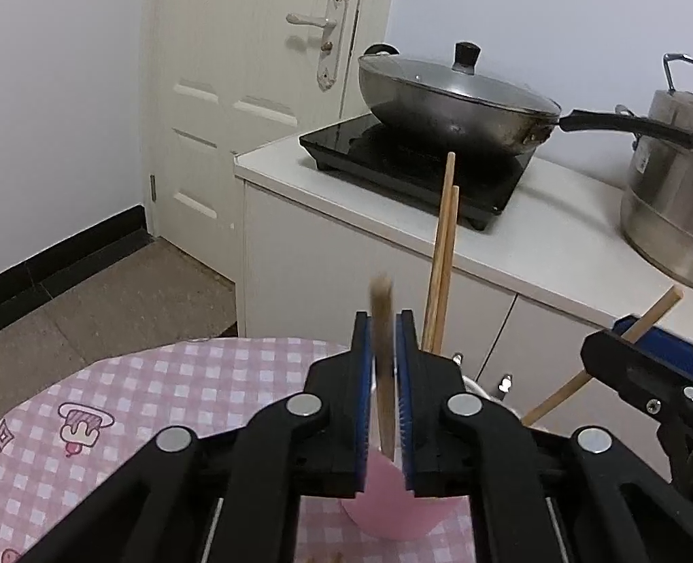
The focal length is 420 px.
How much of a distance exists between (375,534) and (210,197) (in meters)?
1.315

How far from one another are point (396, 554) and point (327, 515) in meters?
0.056

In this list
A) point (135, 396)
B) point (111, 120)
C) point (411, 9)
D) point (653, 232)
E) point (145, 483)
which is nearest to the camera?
point (145, 483)

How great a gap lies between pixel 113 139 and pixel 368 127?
1.231 m

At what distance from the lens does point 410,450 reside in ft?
0.248

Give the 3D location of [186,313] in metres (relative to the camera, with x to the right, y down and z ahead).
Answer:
(-0.541, 0.119, 1.360)

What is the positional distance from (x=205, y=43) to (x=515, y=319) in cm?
117.5

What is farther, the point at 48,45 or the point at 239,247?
the point at 48,45

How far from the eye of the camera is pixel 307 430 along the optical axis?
0.080 m

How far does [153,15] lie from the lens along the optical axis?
1.141 metres

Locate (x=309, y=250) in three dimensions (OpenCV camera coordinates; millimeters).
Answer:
(-48, -40, 543)

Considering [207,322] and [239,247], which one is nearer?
[239,247]

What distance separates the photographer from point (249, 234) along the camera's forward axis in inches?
23.27

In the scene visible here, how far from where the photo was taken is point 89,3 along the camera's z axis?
98.1cm

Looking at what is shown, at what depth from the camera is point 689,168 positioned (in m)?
0.388

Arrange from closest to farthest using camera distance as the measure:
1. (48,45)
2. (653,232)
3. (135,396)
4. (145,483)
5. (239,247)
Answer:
(145,483) < (135,396) < (653,232) < (239,247) < (48,45)

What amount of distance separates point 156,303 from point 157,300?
16 millimetres

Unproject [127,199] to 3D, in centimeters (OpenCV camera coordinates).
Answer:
(-91.9, -30.7, 156.5)

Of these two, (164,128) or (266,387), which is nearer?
(266,387)

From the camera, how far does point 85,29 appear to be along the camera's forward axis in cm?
102.6

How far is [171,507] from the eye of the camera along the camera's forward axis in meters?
0.058

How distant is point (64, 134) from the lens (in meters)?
1.176

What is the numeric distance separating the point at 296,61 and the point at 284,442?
1072 millimetres
